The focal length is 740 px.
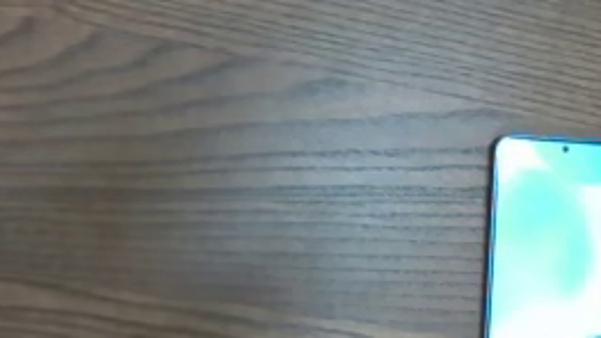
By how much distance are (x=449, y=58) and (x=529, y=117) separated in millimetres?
52

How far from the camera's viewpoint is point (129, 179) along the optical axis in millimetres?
361

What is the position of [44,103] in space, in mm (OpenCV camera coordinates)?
(-117, -29, 359)

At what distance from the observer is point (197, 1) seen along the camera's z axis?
0.369 meters

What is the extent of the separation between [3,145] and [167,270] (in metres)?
0.094

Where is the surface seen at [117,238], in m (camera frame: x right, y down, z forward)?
(-0.085, 0.034, 0.359)

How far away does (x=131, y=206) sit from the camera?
0.361 m

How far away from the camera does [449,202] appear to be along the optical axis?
1.232ft

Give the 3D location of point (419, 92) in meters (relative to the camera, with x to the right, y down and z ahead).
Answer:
(0.061, -0.038, 0.377)

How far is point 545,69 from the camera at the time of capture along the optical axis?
0.384 metres

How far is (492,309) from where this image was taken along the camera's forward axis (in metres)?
0.368

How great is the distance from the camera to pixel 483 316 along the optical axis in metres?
0.374

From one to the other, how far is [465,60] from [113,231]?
0.633 feet

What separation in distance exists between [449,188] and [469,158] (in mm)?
19

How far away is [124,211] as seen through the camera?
36.0 cm

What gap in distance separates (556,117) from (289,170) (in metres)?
0.142

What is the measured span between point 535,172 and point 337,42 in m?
0.119

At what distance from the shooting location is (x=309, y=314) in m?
0.366
